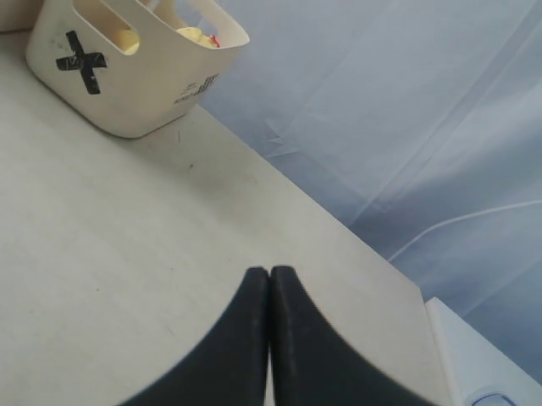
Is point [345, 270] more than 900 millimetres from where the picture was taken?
No
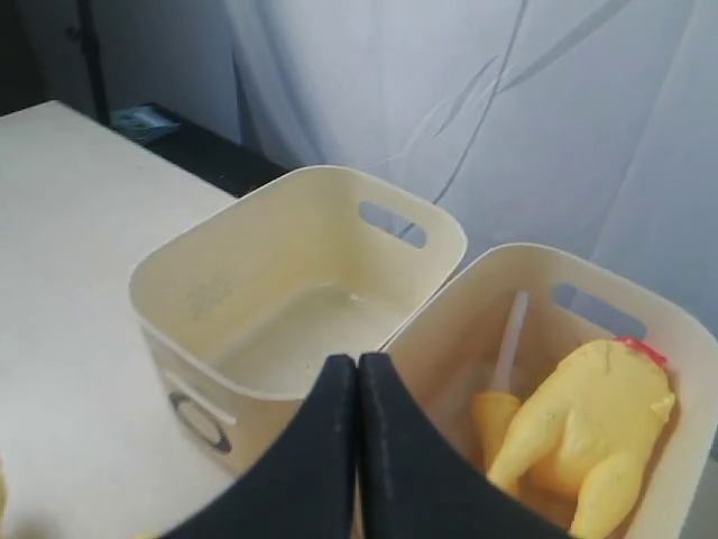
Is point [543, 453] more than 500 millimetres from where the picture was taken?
No
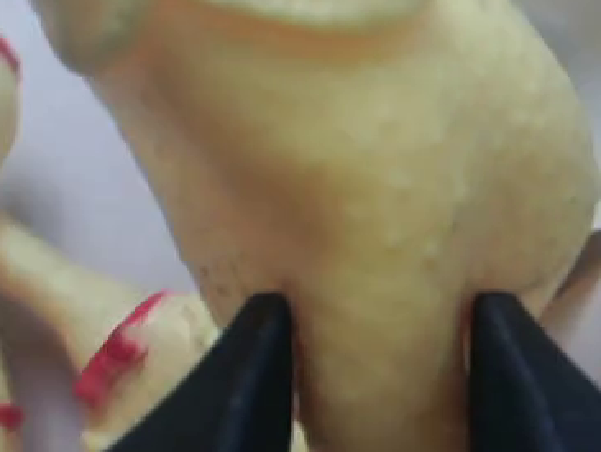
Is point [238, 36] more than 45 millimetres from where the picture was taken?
Yes
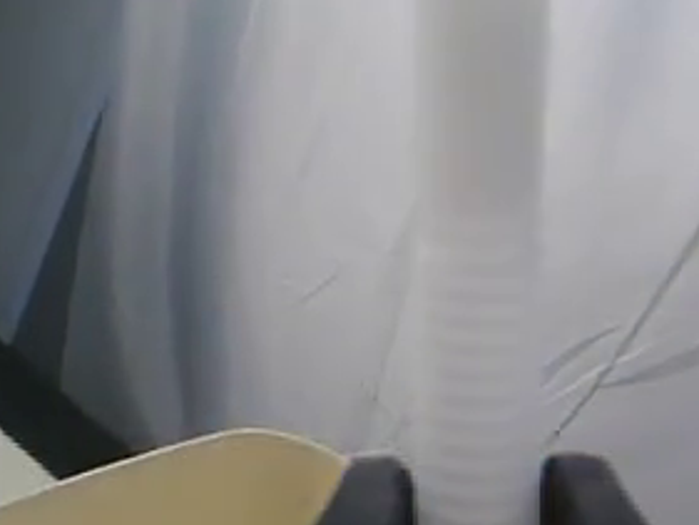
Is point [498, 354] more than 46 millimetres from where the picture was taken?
Yes
